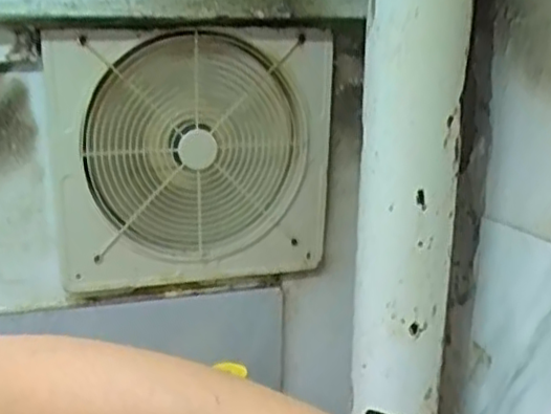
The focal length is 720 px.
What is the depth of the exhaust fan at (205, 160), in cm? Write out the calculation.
Endpoints: (50, 160), (328, 160)
True size ≈ 35.9 cm
Apparent size = 328 − 50 = 278 px
Depth = focal length × true size ÷ apparent size = 720 × 35.9 ÷ 278 = 93.0 cm
